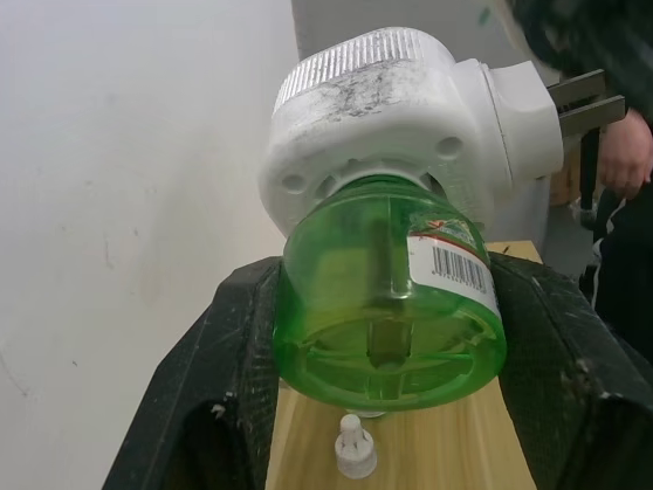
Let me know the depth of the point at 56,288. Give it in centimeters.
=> The camera is 21 centimeters from the point at 56,288.
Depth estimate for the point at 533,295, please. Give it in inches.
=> 3 inches from the camera.
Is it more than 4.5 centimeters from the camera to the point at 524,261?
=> yes
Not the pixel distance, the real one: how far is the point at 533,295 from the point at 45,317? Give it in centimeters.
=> It comes to 21 centimeters.
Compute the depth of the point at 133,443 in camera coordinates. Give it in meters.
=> Maybe 0.06 meters.
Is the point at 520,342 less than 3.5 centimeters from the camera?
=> no
